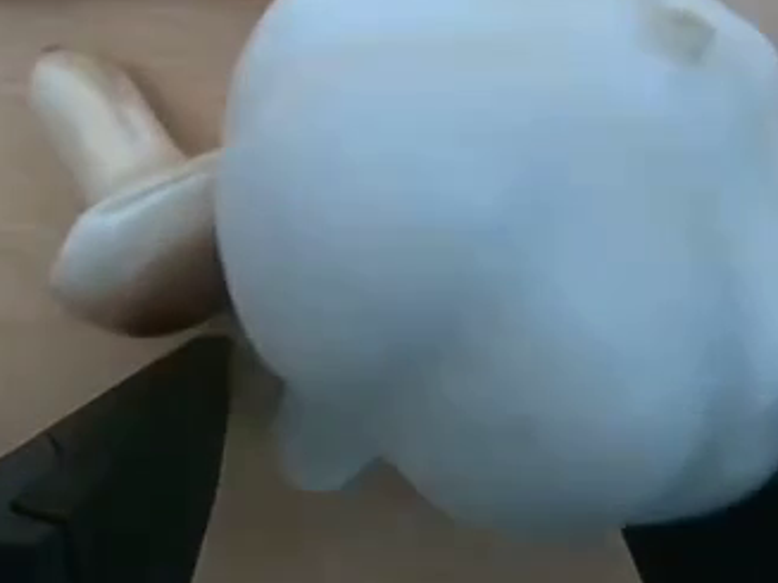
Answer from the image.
Relative to the white garlic bulb, is steering to the left a move away from or toward it? away from
To hide the white garlic bulb, which half of the photo should you cover, the left or right? right
